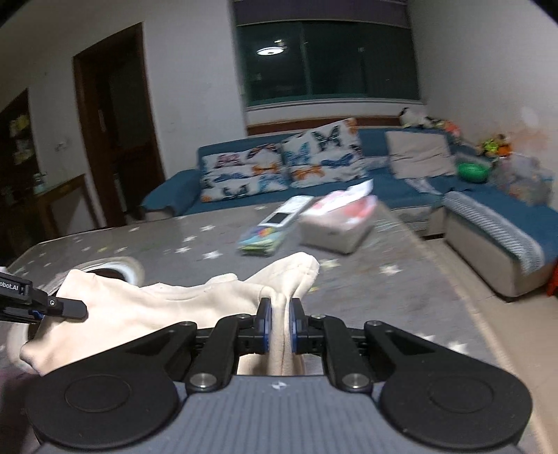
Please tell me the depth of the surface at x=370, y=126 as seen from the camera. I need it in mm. 2022
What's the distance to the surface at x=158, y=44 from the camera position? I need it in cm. 157.5
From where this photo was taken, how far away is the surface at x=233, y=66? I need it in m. 1.763
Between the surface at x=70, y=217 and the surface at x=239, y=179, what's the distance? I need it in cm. 205.7
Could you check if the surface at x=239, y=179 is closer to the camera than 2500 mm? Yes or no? yes
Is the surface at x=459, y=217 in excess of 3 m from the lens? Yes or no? no
